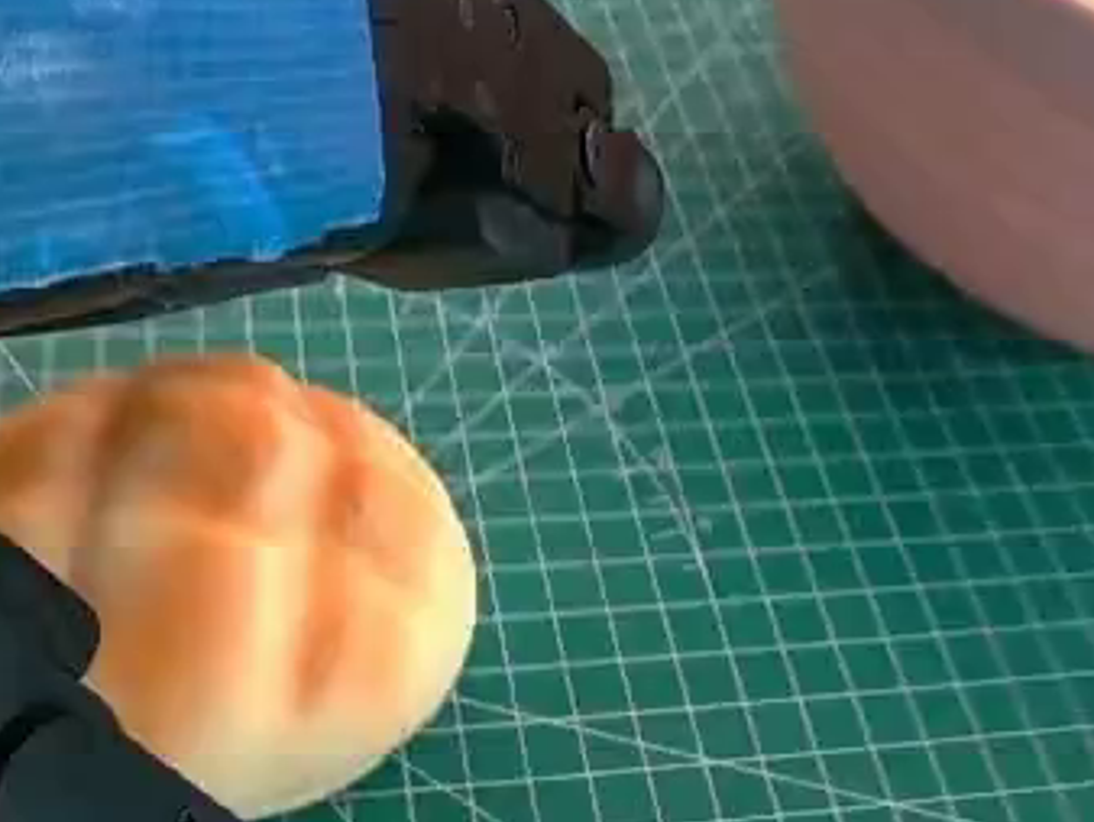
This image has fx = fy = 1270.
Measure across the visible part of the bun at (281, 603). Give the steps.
Physical size ~ 6.1 cm
Edge pixels: (119, 373), (388, 754)
Apparent size = sqrt((388 - 119)**2 + (754 - 373)**2) = 466 px
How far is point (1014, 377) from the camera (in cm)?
25.8
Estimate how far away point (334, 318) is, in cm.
25.3
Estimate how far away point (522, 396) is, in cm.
24.5
